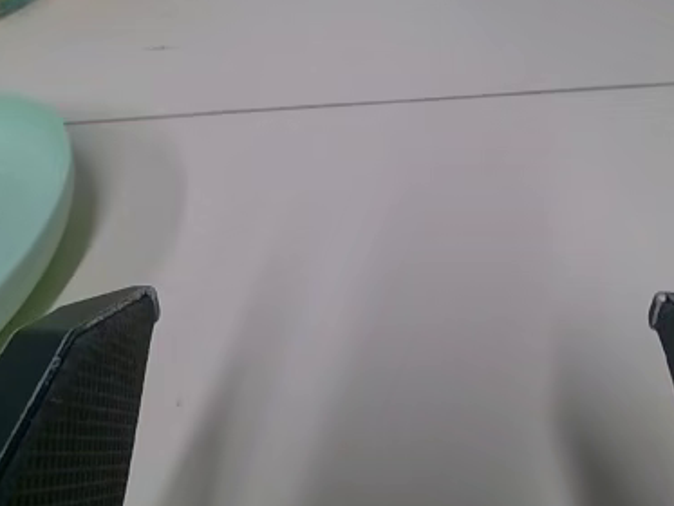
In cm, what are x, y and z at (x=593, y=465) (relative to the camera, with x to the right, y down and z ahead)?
(5.1, 4.2, 14.3)

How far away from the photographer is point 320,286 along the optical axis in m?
0.20

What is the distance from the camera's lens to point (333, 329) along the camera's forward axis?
0.609 feet

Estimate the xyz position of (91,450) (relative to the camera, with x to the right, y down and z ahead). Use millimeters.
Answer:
(-27, 21, 75)

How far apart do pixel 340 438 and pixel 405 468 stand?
17 mm

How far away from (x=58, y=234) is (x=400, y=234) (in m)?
0.10

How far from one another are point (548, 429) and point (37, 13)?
39.1 cm

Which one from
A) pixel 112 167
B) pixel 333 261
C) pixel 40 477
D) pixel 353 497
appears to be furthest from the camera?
pixel 112 167

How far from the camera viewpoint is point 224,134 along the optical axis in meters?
0.27

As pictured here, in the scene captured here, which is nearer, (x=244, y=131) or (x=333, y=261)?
(x=333, y=261)

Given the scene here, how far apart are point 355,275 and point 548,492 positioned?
7.9 centimetres

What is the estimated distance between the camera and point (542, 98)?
0.25 metres

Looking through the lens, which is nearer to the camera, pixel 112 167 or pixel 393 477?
pixel 393 477

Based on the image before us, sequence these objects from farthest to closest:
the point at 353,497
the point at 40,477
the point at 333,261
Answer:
the point at 333,261, the point at 353,497, the point at 40,477

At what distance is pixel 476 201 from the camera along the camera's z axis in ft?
0.70

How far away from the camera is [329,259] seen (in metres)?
0.21

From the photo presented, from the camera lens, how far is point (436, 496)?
146mm

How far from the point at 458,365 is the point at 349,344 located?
28 millimetres

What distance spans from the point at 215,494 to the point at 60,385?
0.10 metres

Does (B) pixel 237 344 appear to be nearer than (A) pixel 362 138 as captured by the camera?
Yes

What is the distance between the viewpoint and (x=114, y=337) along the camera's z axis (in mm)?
85

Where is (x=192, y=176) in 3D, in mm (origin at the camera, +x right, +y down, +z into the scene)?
(-51, -27, 252)

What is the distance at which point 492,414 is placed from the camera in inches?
6.20
